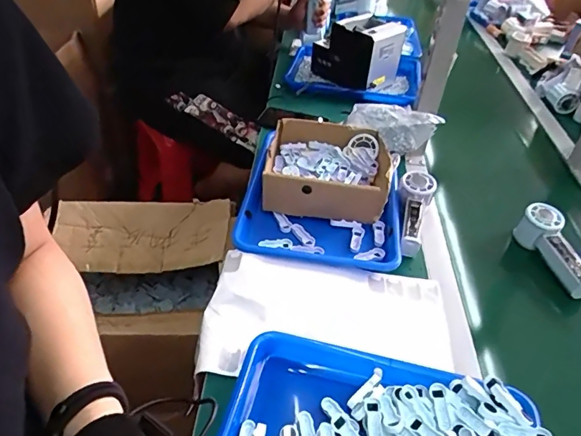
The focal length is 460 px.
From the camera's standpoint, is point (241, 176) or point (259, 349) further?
point (241, 176)

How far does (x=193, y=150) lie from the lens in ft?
4.567

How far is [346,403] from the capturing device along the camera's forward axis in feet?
1.743

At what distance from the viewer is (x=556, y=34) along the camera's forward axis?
5.128 feet

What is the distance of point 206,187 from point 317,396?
1.064 metres

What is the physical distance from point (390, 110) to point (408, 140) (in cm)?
7.2

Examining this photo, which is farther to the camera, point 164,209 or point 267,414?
point 164,209

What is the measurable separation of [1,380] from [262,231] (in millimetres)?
523

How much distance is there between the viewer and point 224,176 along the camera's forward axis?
1.387 m

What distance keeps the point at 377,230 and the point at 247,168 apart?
593mm

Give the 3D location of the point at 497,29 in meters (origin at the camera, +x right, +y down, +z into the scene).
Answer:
(0.728, -0.665, 1.613)

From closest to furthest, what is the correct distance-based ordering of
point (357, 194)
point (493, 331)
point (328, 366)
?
point (328, 366) < point (357, 194) < point (493, 331)

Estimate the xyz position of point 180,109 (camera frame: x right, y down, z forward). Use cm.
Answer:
(-30.7, -30.3, 127.6)

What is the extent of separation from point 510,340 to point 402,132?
45.4 cm

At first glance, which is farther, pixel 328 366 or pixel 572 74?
pixel 572 74

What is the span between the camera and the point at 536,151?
1.199 meters

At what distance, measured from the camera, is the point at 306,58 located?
4.239ft

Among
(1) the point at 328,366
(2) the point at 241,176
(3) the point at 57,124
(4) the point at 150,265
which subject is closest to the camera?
(3) the point at 57,124

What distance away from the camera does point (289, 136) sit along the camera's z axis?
2.938 ft

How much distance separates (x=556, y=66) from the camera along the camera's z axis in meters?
1.307

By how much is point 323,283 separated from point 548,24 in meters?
1.410

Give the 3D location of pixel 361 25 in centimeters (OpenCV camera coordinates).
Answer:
(17.7, -47.8, 113.7)

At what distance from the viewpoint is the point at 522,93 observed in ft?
4.092
